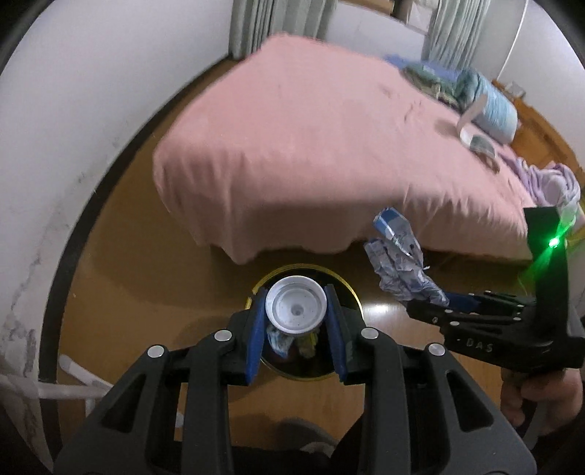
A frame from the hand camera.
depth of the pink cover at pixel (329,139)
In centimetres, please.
45.1
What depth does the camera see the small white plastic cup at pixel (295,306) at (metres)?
0.109
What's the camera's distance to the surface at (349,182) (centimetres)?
38.9
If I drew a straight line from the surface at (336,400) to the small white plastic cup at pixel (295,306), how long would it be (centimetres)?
62.0
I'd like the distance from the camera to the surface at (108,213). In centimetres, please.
69.5
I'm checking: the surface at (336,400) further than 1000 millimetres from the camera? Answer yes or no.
No
